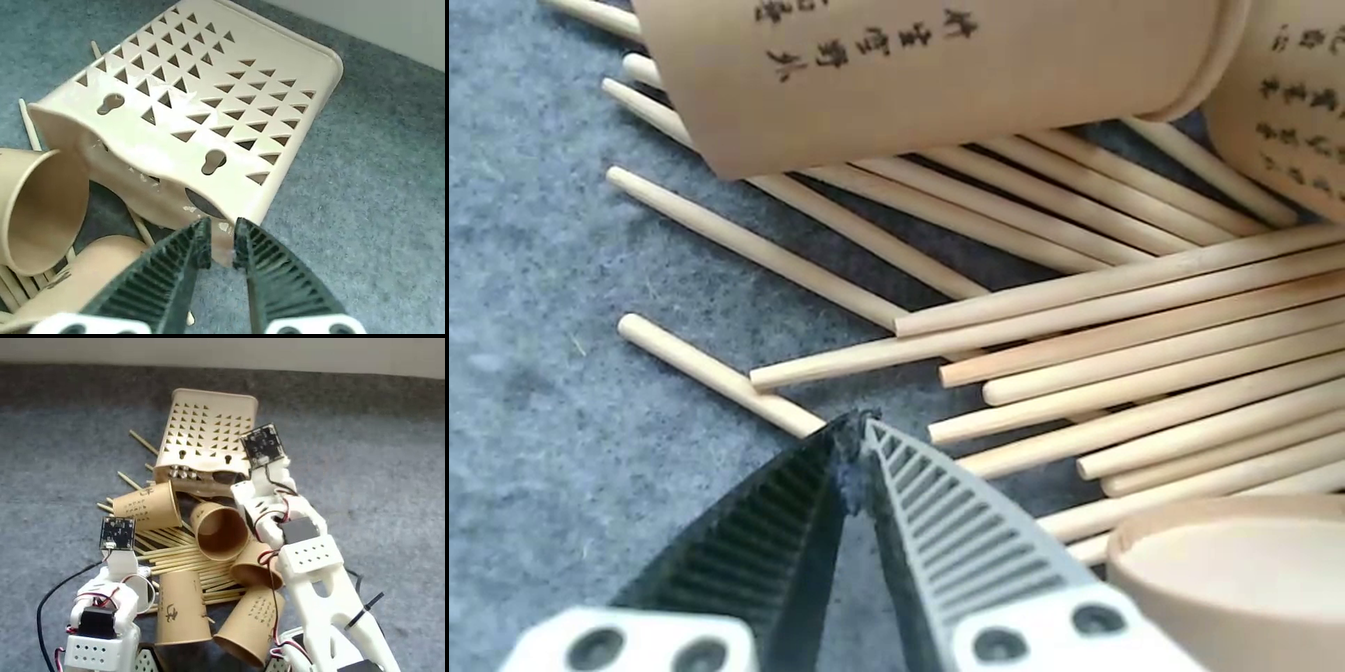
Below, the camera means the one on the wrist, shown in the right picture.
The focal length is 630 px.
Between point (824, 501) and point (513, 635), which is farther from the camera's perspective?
point (513, 635)

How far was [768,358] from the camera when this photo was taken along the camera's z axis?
140mm

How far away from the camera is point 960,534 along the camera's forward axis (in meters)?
0.09

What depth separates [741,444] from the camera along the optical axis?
0.448ft

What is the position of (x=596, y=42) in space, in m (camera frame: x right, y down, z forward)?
(-0.071, -0.069, 0.150)

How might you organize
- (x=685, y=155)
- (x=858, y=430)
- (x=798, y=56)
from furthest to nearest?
(x=685, y=155) → (x=858, y=430) → (x=798, y=56)

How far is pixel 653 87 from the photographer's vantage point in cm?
14.9

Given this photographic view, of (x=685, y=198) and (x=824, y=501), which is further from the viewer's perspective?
(x=685, y=198)

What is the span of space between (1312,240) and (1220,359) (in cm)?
3.5

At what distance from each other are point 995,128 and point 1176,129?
0.186ft

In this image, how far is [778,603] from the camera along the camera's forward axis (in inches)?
3.29

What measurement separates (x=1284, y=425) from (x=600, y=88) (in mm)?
169

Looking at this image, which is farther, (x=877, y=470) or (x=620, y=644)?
(x=877, y=470)

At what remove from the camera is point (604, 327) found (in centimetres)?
14.0

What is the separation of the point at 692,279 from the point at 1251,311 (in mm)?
122

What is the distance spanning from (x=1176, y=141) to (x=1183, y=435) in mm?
66

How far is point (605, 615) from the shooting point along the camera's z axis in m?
0.07

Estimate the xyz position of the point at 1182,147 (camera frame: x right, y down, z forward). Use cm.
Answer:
(6.5, -4.3, 14.4)

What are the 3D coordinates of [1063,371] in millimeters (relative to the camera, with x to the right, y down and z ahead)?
(34, 8, 130)

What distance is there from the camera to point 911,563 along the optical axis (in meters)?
0.09

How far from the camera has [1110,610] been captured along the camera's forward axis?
7.4cm

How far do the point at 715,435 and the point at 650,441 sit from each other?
14 millimetres

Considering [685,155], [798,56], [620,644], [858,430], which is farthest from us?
[685,155]
